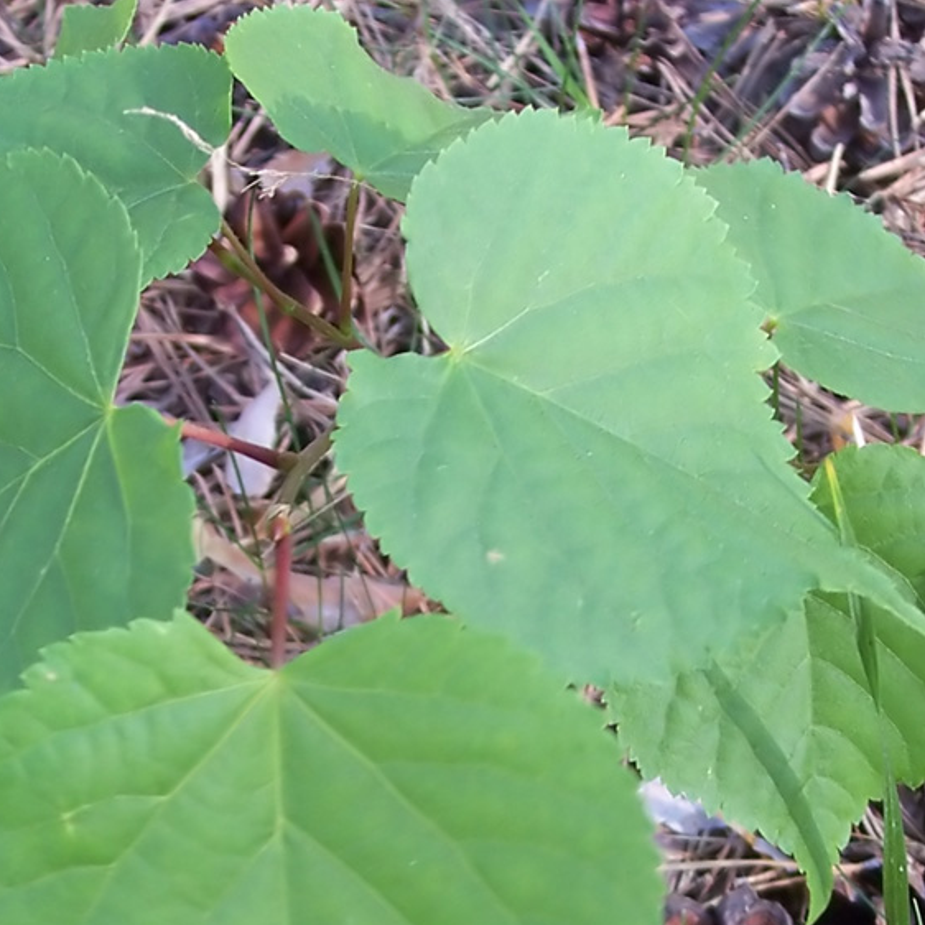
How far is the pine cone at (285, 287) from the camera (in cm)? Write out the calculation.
Edge pixels: (280, 192), (281, 350)
Actual size ≈ 4.1 cm
Size in pixels = √((281 - 280)² + (350 - 192)²) = 158 px
Focal length ≈ 2240 px
Distance from the camera = focal length · actual size / size in pixels = 2240 · 4.1 / 158 = 58.1 cm
